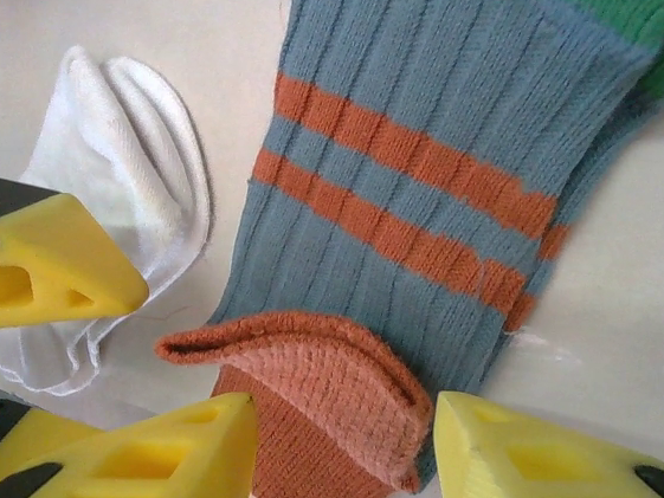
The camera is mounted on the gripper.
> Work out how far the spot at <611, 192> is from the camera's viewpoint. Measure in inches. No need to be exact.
4 inches
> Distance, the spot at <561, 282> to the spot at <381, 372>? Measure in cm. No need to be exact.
5 centimeters
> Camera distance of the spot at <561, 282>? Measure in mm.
106 millimeters
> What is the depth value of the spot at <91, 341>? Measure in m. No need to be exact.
0.22 meters
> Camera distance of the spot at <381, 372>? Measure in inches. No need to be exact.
4 inches
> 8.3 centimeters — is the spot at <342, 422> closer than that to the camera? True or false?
False
